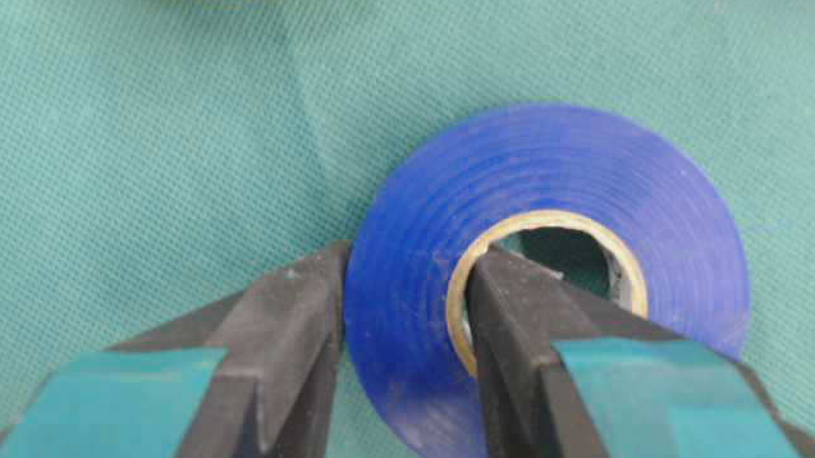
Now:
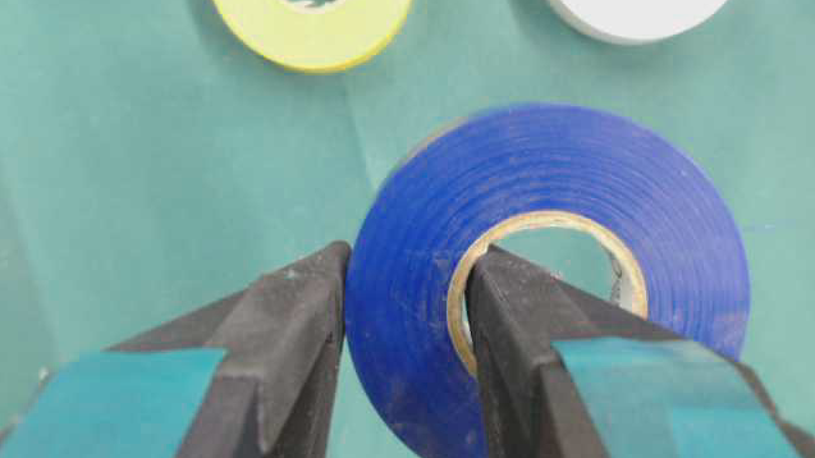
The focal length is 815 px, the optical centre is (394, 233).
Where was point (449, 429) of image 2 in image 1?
moved
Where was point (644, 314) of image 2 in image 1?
moved
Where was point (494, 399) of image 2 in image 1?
on the gripper
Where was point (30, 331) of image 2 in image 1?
out of view
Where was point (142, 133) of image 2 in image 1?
out of view
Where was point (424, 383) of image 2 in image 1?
moved
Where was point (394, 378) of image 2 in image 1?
moved
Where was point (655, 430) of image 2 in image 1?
on the gripper
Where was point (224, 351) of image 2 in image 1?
on the gripper
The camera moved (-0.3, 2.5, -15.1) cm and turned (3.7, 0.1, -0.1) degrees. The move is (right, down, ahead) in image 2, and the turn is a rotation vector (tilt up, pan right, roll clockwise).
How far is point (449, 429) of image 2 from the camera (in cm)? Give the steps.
In image 1: it moved, so can't triangulate
Estimated depth ≈ 15.1 cm
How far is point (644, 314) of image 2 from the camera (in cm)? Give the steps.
In image 1: it moved, so can't triangulate
Estimated depth ≈ 14.3 cm
